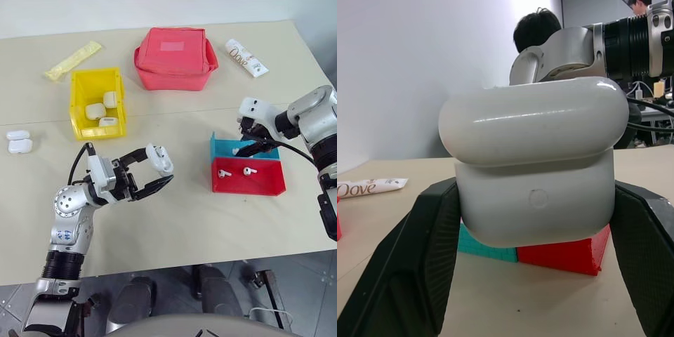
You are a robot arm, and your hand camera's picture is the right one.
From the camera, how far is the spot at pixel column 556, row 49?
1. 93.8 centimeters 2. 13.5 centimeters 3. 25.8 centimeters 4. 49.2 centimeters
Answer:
3
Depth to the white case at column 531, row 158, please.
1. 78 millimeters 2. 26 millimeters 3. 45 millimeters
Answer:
1
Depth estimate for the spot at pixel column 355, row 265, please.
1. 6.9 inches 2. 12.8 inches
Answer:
2
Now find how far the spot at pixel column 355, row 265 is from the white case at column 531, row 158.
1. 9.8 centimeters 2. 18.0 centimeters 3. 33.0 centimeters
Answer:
3
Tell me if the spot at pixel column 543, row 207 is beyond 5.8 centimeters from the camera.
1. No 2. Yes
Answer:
2
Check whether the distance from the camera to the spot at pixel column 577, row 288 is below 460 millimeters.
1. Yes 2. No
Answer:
1
